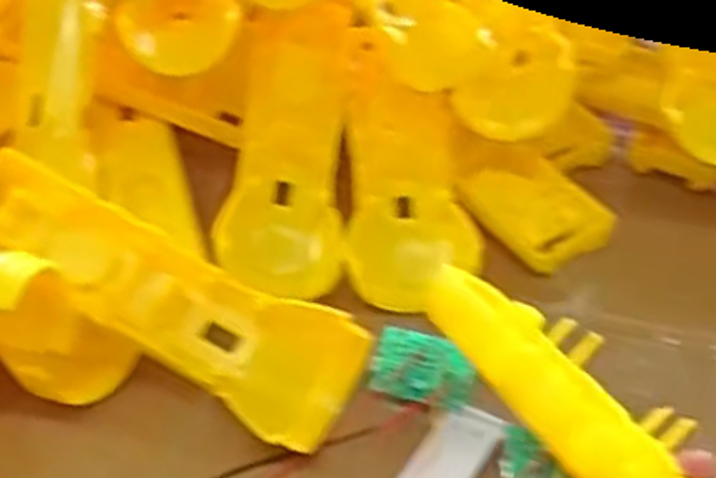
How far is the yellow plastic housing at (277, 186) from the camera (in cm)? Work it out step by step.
Opposite edges: (282, 41), (275, 295)
Actual size ≈ 11.1 cm
Size in pixels = sqrt((282 - 275)^2 + (295 - 41)^2) = 254 px
Focal length ≈ 1010 px
Depth = focal length * actual size / size in pixels = 1010 * 11.1 / 254 = 44.1 cm
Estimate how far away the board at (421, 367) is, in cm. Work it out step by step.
Opposite edges: (372, 355), (474, 384)
Actual size ≈ 3.9 cm
Size in pixels = sqrt((474 - 372)^2 + (384 - 355)^2) = 106 px
Depth = focal length * actual size / size in pixels = 1010 * 3.9 / 106 = 37.2 cm
